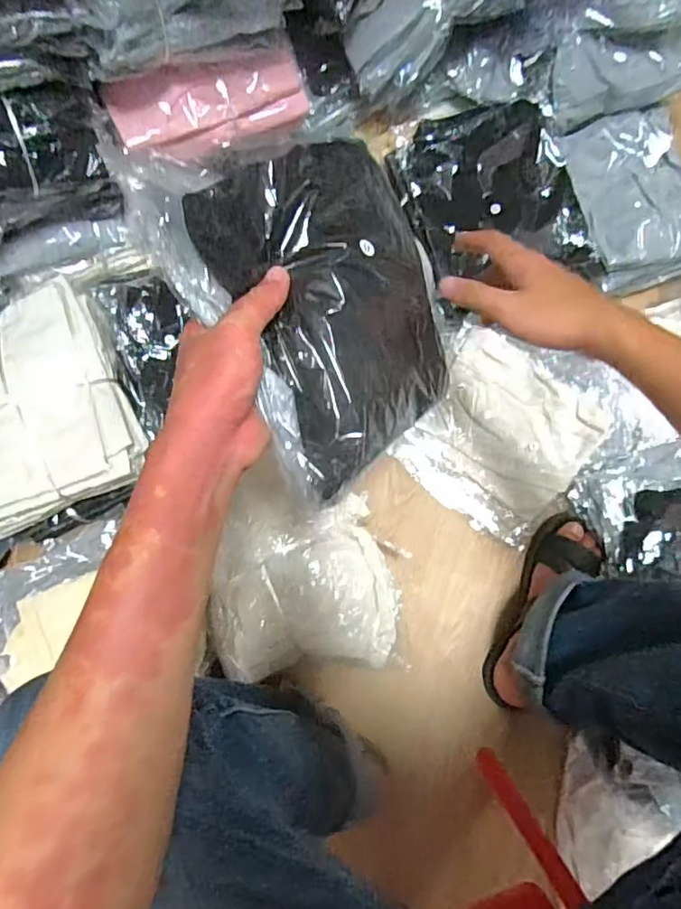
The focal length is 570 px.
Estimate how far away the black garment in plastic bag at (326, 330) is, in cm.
40.0
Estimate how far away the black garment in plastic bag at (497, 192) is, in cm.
76.7
